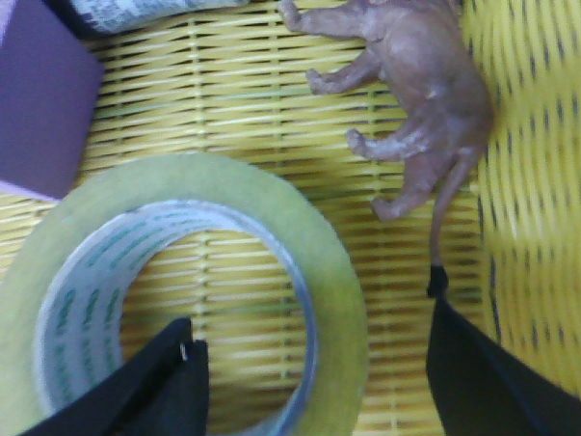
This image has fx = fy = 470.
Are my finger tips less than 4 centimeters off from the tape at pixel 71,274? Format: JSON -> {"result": false}
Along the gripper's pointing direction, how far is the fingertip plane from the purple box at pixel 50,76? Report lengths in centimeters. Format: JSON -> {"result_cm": 7.7}
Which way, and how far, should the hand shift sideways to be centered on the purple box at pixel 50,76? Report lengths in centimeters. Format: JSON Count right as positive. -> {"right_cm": -9.3}
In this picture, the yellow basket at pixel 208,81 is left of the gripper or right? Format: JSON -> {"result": "left"}
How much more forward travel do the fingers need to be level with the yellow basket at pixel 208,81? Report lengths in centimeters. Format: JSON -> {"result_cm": 11.0}
